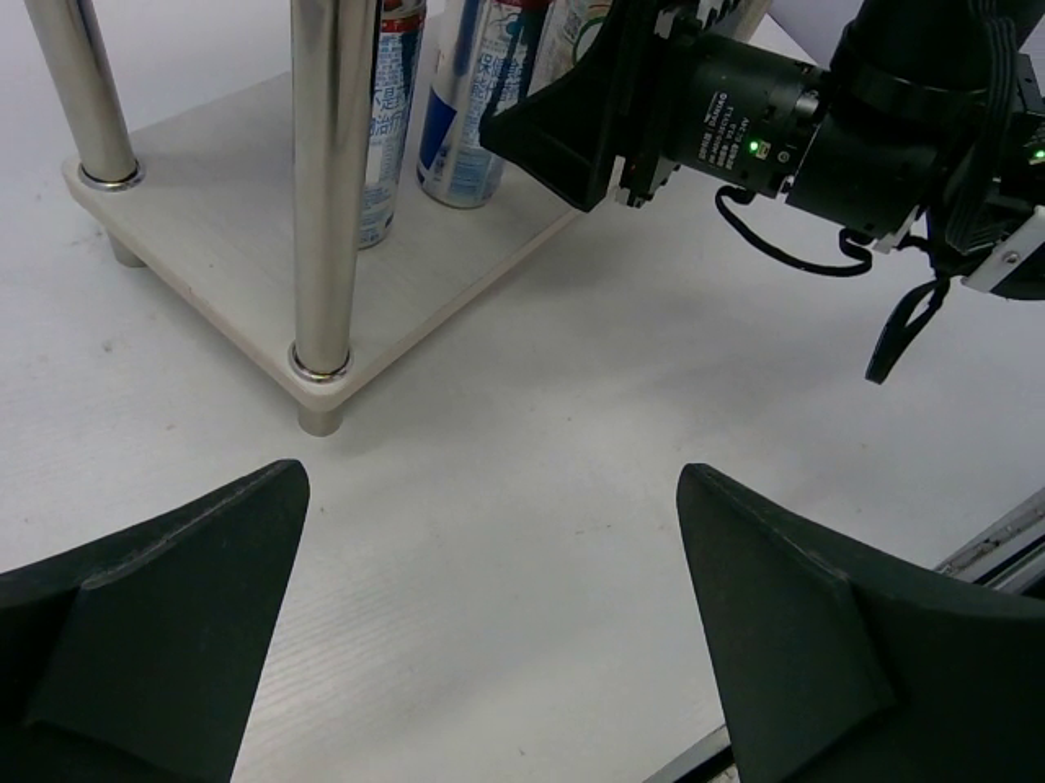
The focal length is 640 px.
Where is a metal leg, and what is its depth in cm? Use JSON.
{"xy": [115, 162], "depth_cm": 29.9}
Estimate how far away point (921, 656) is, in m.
0.061
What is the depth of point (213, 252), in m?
0.315
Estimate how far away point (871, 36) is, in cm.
23.0
